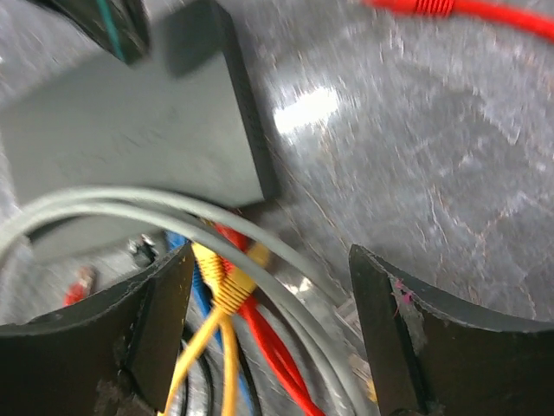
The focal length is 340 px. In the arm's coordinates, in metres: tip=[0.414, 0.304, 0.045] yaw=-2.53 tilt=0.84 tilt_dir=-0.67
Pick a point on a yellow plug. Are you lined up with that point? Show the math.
Yellow plug: pixel (227, 287)
Spot straight below the gripper: (273, 254)
Error right in the picture ≈ -0.023 m
Error up in the picture ≈ -0.018 m
Picture right, in the arm's axes = (cos(yaw), sin(yaw)) = (cos(-2.53), sin(-2.53)) = (-0.819, -0.574)
Picture up, in the arm's axes = (-sin(yaw), cos(yaw)) = (0.574, -0.819)
Move = error right * picture right + error up * picture up = -0.023 * (-0.819, -0.574) + (-0.018) * (0.574, -0.819) = (0.009, 0.028) m
New position = tip + move = (0.414, 0.304) + (0.009, 0.028) = (0.423, 0.332) m
Distance to move = sqrt(0.009^2 + 0.028^2) = 0.029 m
Lined up (within 0.02 m)? 0.029 >= 0.02, so no
